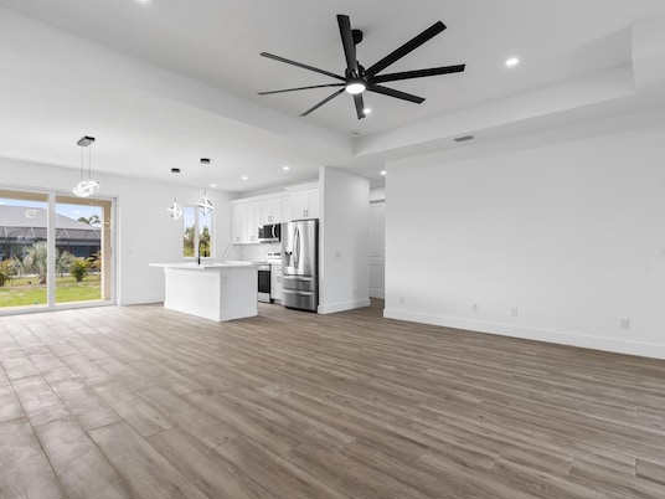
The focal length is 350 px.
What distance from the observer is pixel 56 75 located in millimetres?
3123

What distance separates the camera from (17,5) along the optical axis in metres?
2.65

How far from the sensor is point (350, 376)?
11.0ft

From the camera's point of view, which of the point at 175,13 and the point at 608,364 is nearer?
the point at 175,13

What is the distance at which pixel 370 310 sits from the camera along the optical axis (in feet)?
23.8

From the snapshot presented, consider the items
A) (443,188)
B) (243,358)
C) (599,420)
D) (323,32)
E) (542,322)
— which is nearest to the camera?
(599,420)

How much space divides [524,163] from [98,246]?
8.34 m

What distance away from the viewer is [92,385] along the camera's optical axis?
115 inches

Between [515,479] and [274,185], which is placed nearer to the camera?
[515,479]

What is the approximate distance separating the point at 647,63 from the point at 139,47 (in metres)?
4.73

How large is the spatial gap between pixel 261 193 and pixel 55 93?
20.4ft

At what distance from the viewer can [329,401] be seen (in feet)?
9.10

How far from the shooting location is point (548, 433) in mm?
2417

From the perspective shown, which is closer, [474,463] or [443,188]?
[474,463]

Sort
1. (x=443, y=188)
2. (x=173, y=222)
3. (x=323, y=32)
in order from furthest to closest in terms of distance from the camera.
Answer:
(x=173, y=222), (x=443, y=188), (x=323, y=32)

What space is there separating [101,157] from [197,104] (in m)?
3.29

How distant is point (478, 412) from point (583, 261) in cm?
318

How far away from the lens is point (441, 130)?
5.20 metres

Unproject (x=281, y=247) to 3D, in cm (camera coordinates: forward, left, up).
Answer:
(820, 125, 4)

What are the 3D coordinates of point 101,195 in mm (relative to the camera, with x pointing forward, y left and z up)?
(7261, 5070, 1177)

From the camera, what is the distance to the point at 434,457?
2.07m

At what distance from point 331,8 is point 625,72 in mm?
3302

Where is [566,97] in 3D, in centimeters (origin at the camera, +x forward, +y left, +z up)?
(430, -270, 177)
